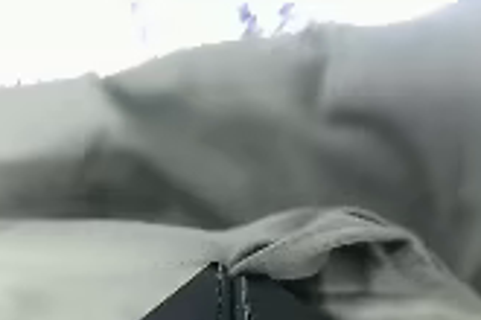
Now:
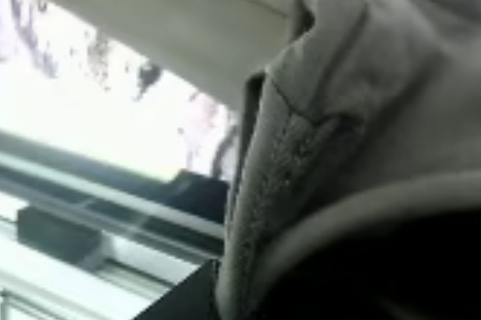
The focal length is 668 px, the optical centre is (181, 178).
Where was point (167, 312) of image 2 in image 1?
on the gripper
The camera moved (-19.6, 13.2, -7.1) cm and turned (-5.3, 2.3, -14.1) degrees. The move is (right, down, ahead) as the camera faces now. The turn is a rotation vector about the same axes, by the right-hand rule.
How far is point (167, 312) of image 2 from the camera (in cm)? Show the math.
Match in image 1: it moves with the camera, so can't triangulate
Estimated depth ≈ 12.9 cm
